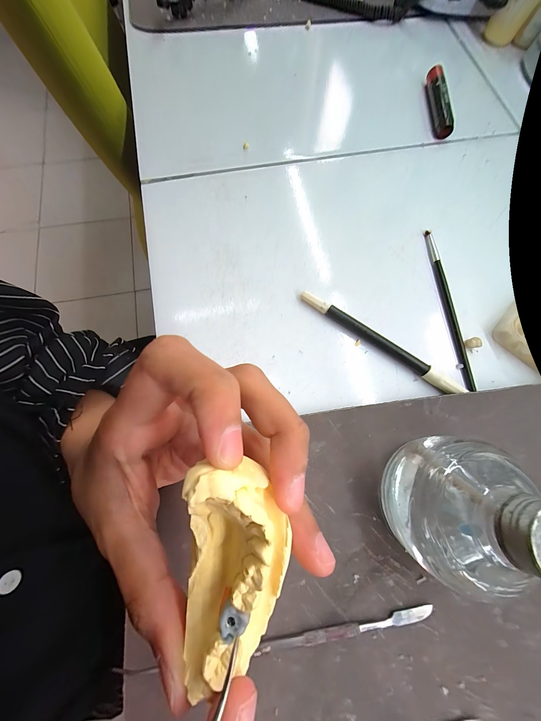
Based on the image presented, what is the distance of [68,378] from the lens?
0.701ft

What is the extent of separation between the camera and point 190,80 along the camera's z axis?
24.39 inches

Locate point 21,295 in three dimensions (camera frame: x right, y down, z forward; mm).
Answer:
(-220, -57, 221)

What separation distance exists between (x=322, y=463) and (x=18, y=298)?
28.9 cm

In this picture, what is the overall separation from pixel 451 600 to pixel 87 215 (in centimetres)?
190.7

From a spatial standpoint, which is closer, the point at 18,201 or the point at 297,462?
the point at 297,462

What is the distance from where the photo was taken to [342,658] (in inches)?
5.49

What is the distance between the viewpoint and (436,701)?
0.135 metres

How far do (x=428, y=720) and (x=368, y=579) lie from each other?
67 mm

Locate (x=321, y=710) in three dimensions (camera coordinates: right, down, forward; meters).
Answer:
(0.027, 0.187, 0.134)

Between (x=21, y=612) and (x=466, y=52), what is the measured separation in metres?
0.685

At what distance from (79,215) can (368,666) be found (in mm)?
1936

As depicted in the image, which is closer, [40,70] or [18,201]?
[40,70]

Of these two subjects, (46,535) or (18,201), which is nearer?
(46,535)

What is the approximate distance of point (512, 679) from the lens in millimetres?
139

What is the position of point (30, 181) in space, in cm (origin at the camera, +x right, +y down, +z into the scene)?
(-119.2, -89.1, 124.0)

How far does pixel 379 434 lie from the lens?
172 mm

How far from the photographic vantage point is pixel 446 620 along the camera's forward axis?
14.5 centimetres

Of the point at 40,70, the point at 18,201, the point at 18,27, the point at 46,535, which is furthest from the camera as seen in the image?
the point at 18,201

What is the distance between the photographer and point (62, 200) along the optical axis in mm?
1323

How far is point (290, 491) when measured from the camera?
2.93 inches

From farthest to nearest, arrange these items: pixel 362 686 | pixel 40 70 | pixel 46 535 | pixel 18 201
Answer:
pixel 18 201 > pixel 40 70 > pixel 46 535 > pixel 362 686

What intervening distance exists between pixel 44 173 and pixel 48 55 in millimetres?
1368
